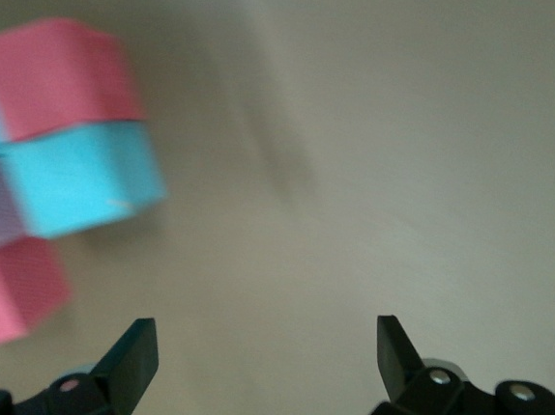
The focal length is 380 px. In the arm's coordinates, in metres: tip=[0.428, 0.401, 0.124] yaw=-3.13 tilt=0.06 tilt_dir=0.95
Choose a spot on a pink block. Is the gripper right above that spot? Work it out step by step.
Pink block: at (56, 72)
Spot straight below the gripper: (282, 235)
Error right in the image ≈ -0.124 m
Error up in the image ≈ 0.115 m
Image right, in the arm's axes = (cos(yaw), sin(yaw)) = (cos(-3.13), sin(-3.13)) = (-1.000, -0.012)
Image up, in the arm's axes = (-sin(yaw), cos(yaw)) = (0.012, -1.000)
Move = error right × image right + error up × image up = -0.124 × (-1.000, -0.012) + 0.115 × (0.012, -1.000) = (0.125, -0.114) m
Goal = tip + move = (0.428, 0.401) + (0.125, -0.114) = (0.553, 0.287) m
Distance to move = √(0.125² + (-0.114)²) = 0.169 m
Lined up (within 0.02 m)? 0.169 ≥ 0.02, so no
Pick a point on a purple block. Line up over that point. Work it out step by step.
Purple block: at (1, 222)
Spot straight below the gripper: (282, 235)
Error right in the image ≈ -0.192 m
Error up in the image ≈ 0.020 m
Image right, in the arm's axes = (cos(yaw), sin(yaw)) = (cos(-3.13), sin(-3.13)) = (-1.000, -0.012)
Image up, in the arm's axes = (-sin(yaw), cos(yaw)) = (0.012, -1.000)
Move = error right × image right + error up × image up = -0.192 × (-1.000, -0.012) + 0.020 × (0.012, -1.000) = (0.192, -0.018) m
Goal = tip + move = (0.428, 0.401) + (0.192, -0.018) = (0.620, 0.383) m
Distance to move = √(0.192² + (-0.018)²) = 0.193 m
Lined up before moving (within 0.02 m)? 0.193 ≥ 0.02, so no
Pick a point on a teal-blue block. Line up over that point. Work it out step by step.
Teal-blue block: at (82, 178)
Spot straight below the gripper: (282, 235)
Error right in the image ≈ -0.115 m
Error up in the image ≈ 0.054 m
Image right, in the arm's axes = (cos(yaw), sin(yaw)) = (cos(-3.13), sin(-3.13)) = (-1.000, -0.012)
Image up, in the arm's axes = (-sin(yaw), cos(yaw)) = (0.012, -1.000)
Move = error right × image right + error up × image up = -0.115 × (-1.000, -0.012) + 0.054 × (0.012, -1.000) = (0.116, -0.053) m
Goal = tip + move = (0.428, 0.401) + (0.116, -0.053) = (0.544, 0.348) m
Distance to move = √(0.116² + (-0.053)²) = 0.128 m
Lined up before moving (within 0.02 m)? 0.128 ≥ 0.02, so no
